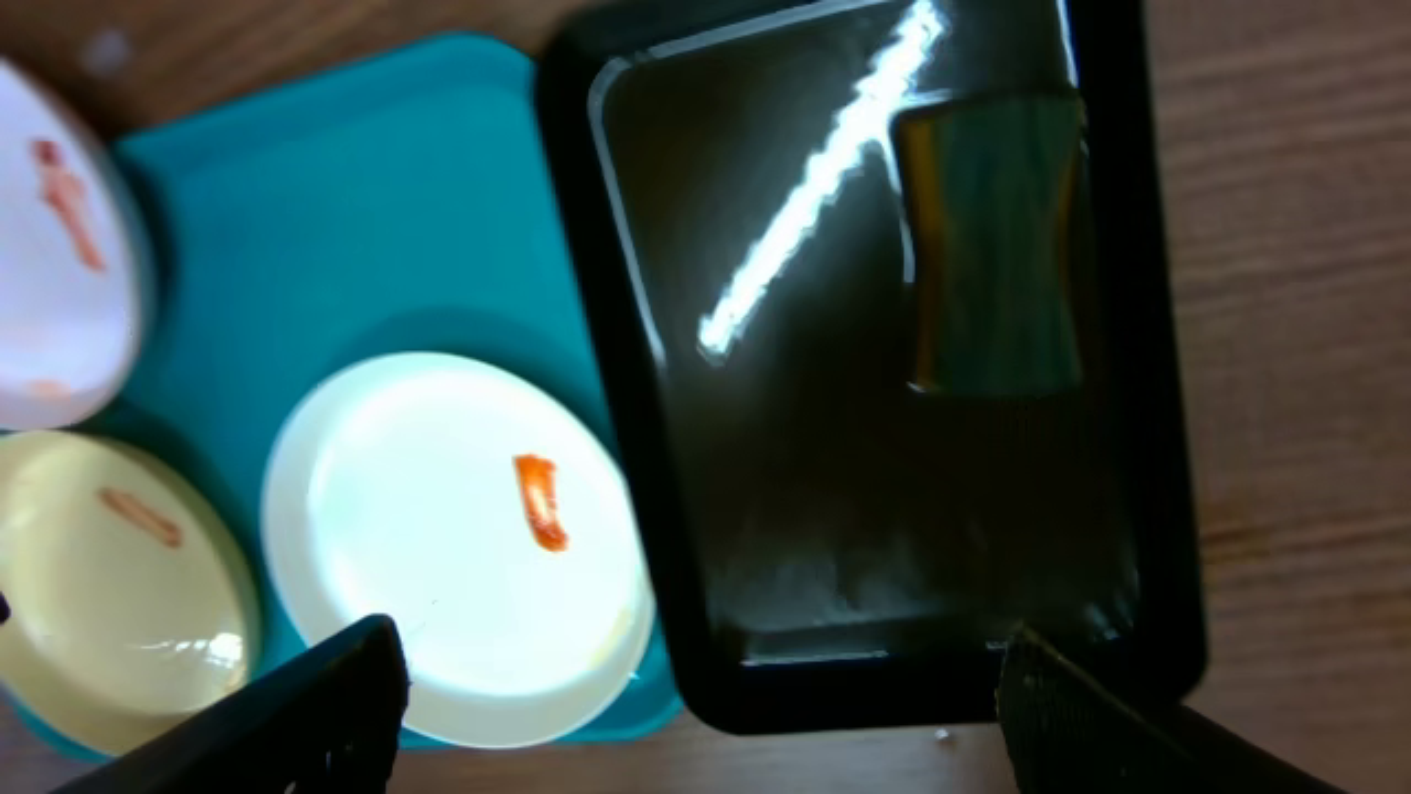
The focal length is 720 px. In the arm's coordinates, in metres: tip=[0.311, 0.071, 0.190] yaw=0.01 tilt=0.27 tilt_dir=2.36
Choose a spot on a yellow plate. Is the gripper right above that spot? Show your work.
Yellow plate: pixel (128, 631)
Where the gripper would land: (797, 369)
Gap right in the image ≈ -0.360 m
Gap up in the image ≈ -0.165 m
Image right, in the arm's axes = (cos(yaw), sin(yaw)) = (cos(0.01), sin(0.01)) = (1.000, 0.010)
Image up, in the arm's axes = (-sin(yaw), cos(yaw)) = (-0.010, 1.000)
Move = gap right × image right + gap up × image up = -0.360 × (1.000, 0.010) + (-0.165) × (-0.010, 1.000) = (-0.358, -0.169) m
New position = tip + move = (0.311, 0.071) + (-0.358, -0.169) = (-0.047, -0.098) m
Length of the move = √((-0.358)² + (-0.169)²) = 0.396 m
Lined up (within 0.02 m)? 0.396 ≥ 0.02, so no
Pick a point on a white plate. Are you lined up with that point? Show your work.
White plate: pixel (393, 532)
Where the gripper would land: (797, 369)
Gap right in the image ≈ -0.186 m
Gap up in the image ≈ -0.087 m
Image right, in the arm's axes = (cos(yaw), sin(yaw)) = (cos(0.01), sin(0.01)) = (1.000, 0.010)
Image up, in the arm's axes = (-sin(yaw), cos(yaw)) = (-0.010, 1.000)
Move = gap right × image right + gap up × image up = -0.186 × (1.000, 0.010) + (-0.087) × (-0.010, 1.000) = (-0.185, -0.089) m
New position = tip + move = (0.311, 0.071) + (-0.185, -0.089) = (0.126, -0.018) m
Length of the move = √((-0.185)² + (-0.089)²) = 0.205 m
Lined up (within 0.02 m)? 0.205 ≥ 0.02, so no
